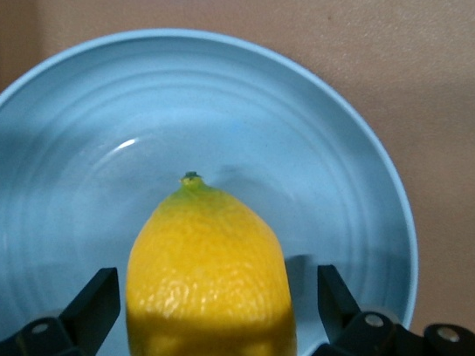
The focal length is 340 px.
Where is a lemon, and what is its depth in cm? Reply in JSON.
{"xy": [209, 290], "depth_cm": 9.7}
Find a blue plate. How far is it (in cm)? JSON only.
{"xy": [77, 151], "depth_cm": 14.2}
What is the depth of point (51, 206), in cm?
14.5
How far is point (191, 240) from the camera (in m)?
0.104
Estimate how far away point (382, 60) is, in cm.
14.5
